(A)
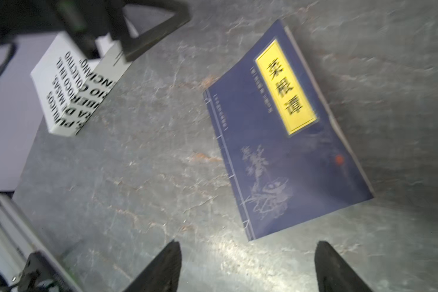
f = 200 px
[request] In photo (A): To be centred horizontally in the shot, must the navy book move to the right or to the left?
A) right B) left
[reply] B) left
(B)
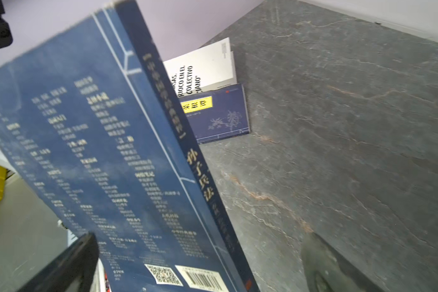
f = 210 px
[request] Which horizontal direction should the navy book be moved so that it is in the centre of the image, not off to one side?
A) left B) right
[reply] B) right
